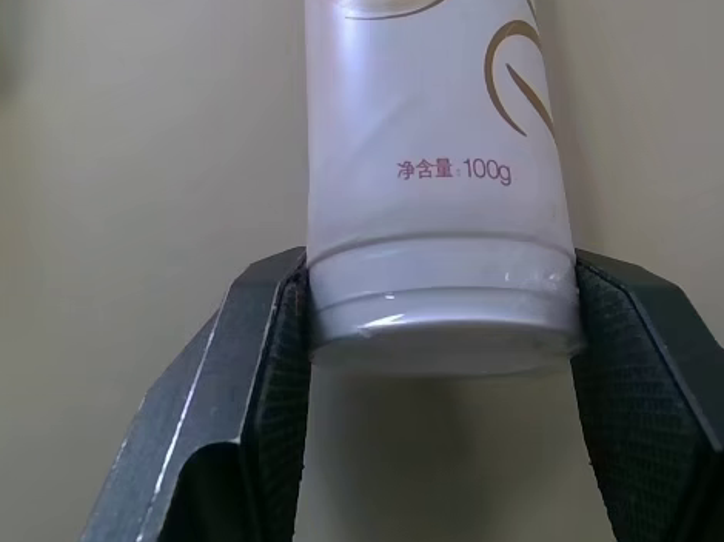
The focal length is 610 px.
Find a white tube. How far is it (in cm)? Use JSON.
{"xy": [441, 250], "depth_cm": 7.8}
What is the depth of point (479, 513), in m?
0.092
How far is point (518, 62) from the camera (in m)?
0.096
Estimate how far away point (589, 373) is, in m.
0.083
